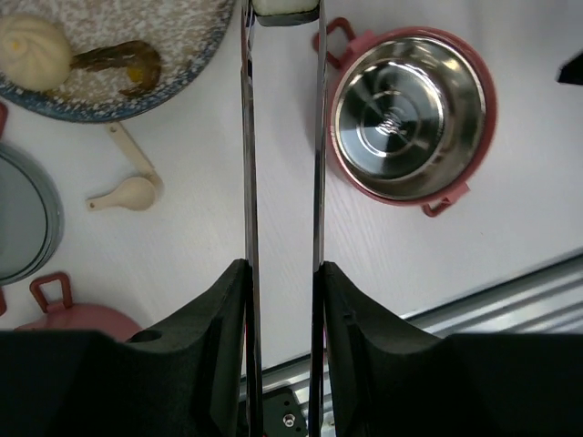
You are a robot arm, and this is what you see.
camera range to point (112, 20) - 12.3 inches
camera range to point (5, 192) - 13.2 inches
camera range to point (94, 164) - 13.6 inches
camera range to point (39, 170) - 13.4 inches
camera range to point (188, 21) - 12.4 inches
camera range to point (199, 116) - 13.5 inches
